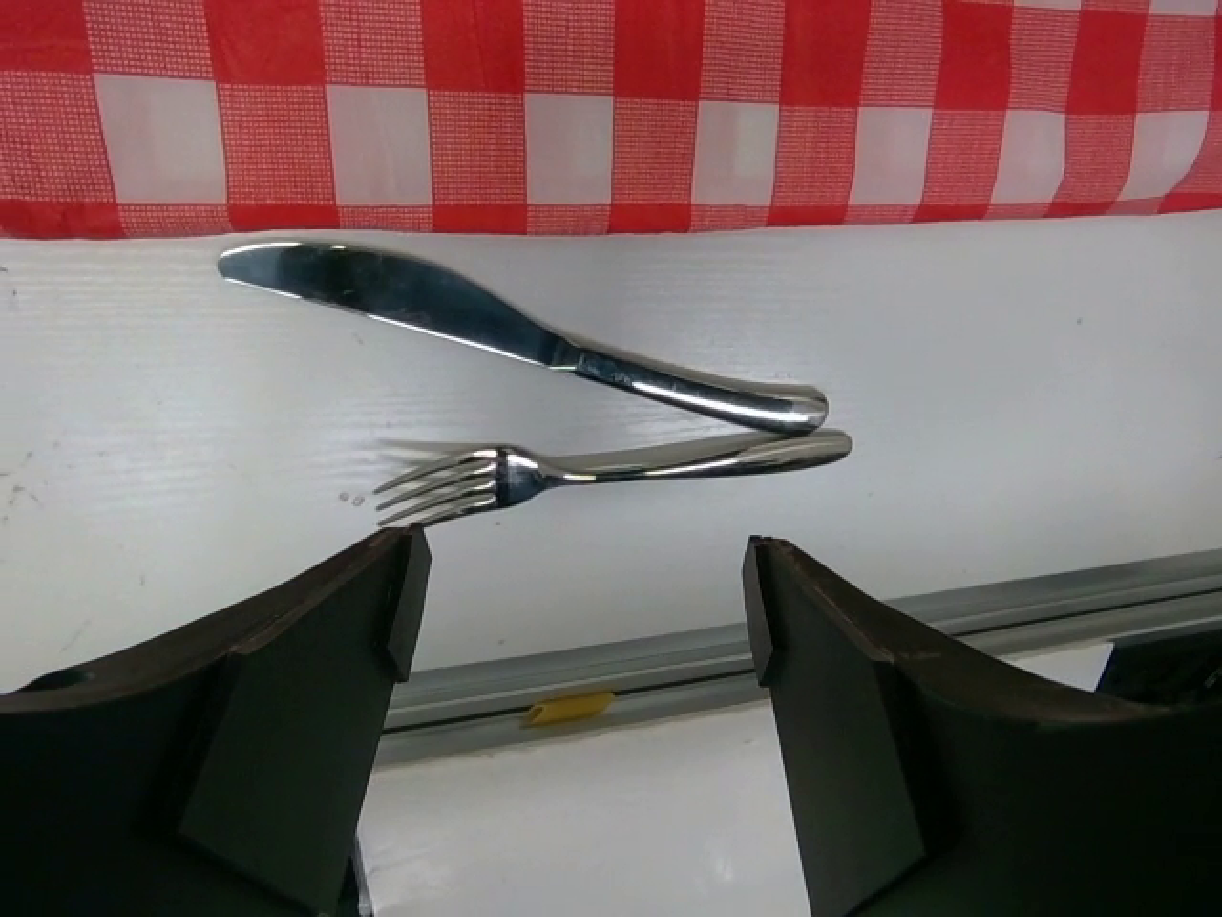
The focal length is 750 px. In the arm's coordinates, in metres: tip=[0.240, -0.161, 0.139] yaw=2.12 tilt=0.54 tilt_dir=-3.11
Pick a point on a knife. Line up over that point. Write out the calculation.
Knife: at (516, 341)
Going straight down, the gripper lands at: (491, 367)
Offset right in the image ≈ 0.008 m
Offset up in the image ≈ 0.010 m
Image right, in the arm's axes = (cos(yaw), sin(yaw)) = (cos(2.12), sin(2.12)) = (-0.522, 0.853)
Image up, in the arm's axes = (-sin(yaw), cos(yaw)) = (-0.853, -0.522)
Move = offset right · image right + offset up · image up = 0.008 · (-0.522, 0.853) + 0.010 · (-0.853, -0.522) = (-0.013, 0.002) m
Target = tip + move = (0.240, -0.161) + (-0.013, 0.002) = (0.227, -0.159) m
Distance to move = √((-0.013)² + 0.002²) = 0.013 m
Already lined up (within 0.02 m)? 0.013 < 0.02, so yes
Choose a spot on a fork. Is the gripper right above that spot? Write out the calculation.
Fork: at (611, 469)
Going straight down, the gripper lands at: (491, 367)
Offset right in the image ≈ 0.044 m
Offset up in the image ≈ -0.045 m
Image right, in the arm's axes = (cos(yaw), sin(yaw)) = (cos(2.12), sin(2.12)) = (-0.522, 0.853)
Image up, in the arm's axes = (-sin(yaw), cos(yaw)) = (-0.853, -0.522)
Move = offset right · image right + offset up · image up = 0.044 · (-0.522, 0.853) + (-0.045) · (-0.853, -0.522) = (0.015, 0.061) m
Target = tip + move = (0.240, -0.161) + (0.015, 0.061) = (0.255, -0.100) m
Distance to move = √(0.015² + 0.061²) = 0.063 m
Lined up (within 0.02 m)? 0.063 ≥ 0.02, so no
